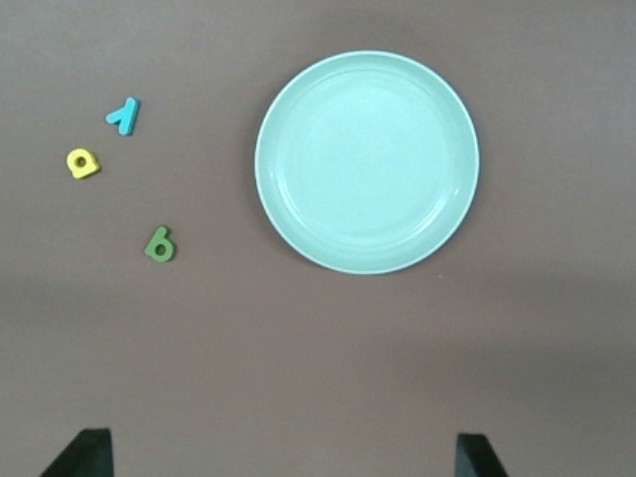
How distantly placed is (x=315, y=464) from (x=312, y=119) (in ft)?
1.15

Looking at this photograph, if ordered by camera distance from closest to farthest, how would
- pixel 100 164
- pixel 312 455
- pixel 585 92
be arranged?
1. pixel 585 92
2. pixel 100 164
3. pixel 312 455

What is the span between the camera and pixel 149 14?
524 millimetres

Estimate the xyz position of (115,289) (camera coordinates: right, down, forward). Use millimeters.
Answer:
(-199, 50, 577)

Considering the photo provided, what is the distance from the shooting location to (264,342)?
1.903 ft

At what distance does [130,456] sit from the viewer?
24.09 inches

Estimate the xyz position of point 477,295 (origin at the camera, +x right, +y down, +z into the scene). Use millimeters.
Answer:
(153, 55, 560)

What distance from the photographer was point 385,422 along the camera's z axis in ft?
1.93

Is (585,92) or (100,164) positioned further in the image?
(100,164)

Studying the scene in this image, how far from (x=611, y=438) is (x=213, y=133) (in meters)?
0.49

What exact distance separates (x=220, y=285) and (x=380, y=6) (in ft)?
0.98

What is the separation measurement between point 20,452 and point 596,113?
66.7 centimetres

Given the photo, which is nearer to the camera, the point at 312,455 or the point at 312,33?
the point at 312,33

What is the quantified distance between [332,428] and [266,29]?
393 millimetres

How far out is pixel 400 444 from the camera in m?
0.59

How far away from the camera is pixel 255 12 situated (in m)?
0.52

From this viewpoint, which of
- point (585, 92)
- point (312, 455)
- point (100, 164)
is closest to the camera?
point (585, 92)

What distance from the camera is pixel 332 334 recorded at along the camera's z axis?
1.886ft

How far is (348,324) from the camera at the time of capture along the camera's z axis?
572mm

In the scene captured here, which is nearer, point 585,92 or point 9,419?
point 585,92

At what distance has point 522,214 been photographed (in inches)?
21.38

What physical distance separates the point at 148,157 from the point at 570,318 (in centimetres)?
43.2

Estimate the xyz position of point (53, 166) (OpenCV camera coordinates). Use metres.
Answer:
(-0.251, -0.069, 0.555)
